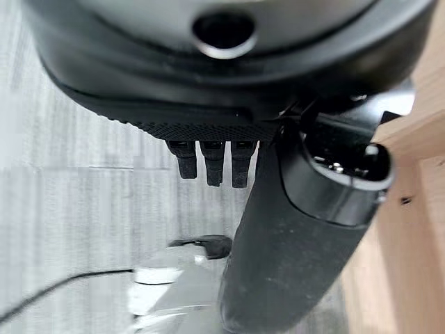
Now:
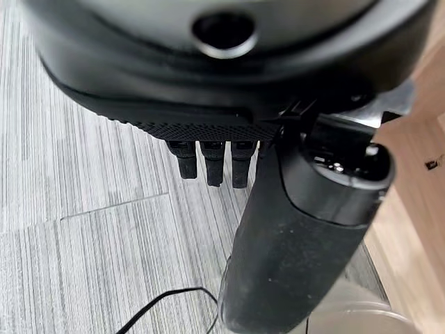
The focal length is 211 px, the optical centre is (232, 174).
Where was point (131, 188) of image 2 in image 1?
[131, 154]
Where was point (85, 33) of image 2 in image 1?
on the gripper
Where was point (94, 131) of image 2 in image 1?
hidden
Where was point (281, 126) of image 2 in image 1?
on the gripper
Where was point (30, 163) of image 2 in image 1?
[19, 98]
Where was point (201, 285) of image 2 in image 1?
hidden
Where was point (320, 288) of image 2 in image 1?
on the gripper
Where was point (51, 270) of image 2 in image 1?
[26, 221]
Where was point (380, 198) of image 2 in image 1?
on the gripper
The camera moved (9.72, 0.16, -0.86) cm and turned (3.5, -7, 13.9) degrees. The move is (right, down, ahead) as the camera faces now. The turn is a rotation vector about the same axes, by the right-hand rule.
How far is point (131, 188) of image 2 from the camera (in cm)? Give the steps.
Same point in image 1: (131, 154)
Lens distortion: small
Without the rotation = (131, 154) rotated by (-3.5, 7, -13.9) degrees = (161, 188)
Disparity in x = 161 - 131 = 30 px
Pixels from centre = 161 - 232 = -71 px
Depth = (focal length * move right - pixels from centre * move ahead) / disparity = (211 * 9.72 - (-71) * (-0.86)) / 30 = (2050.92 - 61.06) / 30 = 1989.86 / 30 = 66.3 cm
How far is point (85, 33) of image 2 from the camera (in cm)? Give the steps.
Same point in image 1: it moves with the camera, so can't triangulate
Depth by eye ~ 4.3 cm
